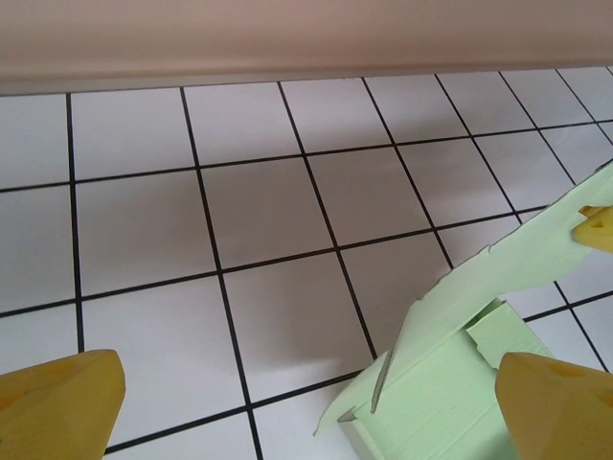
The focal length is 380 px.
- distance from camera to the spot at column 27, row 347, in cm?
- 24.7 centimetres.
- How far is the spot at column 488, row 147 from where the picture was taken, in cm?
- 42.2 centimetres.
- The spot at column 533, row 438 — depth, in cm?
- 8.2 centimetres.
